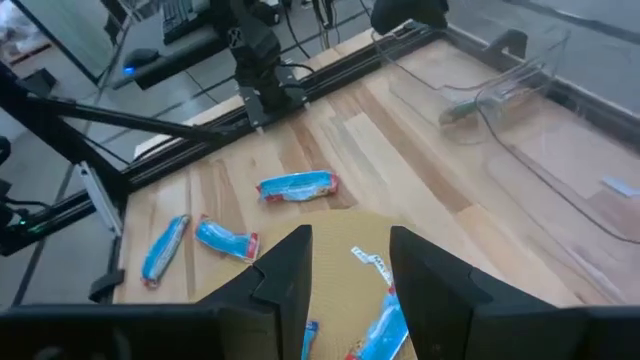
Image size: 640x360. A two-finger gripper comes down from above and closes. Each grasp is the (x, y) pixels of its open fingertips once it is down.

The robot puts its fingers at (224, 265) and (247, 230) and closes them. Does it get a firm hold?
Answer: Yes

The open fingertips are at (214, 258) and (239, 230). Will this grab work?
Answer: Yes

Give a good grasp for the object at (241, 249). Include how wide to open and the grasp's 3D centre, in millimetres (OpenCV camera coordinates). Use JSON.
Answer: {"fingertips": [[211, 256], [233, 226]], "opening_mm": 54, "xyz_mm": [-150, 90, 493]}

